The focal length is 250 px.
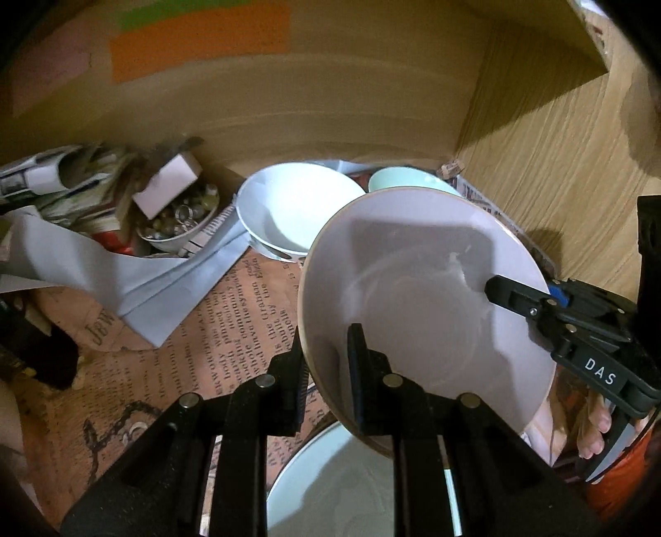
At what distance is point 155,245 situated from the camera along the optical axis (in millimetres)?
225

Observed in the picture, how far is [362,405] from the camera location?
6.8 centimetres

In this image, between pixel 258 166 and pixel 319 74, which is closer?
pixel 319 74

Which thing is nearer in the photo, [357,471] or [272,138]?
[357,471]

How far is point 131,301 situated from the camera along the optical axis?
19.7 cm

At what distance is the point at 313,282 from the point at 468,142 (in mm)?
426

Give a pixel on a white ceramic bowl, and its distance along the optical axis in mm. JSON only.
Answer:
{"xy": [298, 207], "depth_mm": 302}

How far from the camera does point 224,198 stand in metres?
0.288

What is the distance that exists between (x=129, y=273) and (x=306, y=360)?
9.16 inches

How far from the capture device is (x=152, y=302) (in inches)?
8.11

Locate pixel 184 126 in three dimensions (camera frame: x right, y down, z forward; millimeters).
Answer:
(-172, -165, 230)

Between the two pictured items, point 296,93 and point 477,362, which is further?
point 296,93

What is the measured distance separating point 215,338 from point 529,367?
23.7 cm

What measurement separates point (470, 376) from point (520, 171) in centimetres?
33.2

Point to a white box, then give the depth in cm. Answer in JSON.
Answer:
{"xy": [165, 186], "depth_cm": 20.9}

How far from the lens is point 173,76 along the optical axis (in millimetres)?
179

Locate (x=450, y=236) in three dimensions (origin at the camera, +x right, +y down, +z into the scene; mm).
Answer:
(81, -20, 157)

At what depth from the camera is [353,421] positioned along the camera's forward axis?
78 mm

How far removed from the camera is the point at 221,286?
23.6 cm
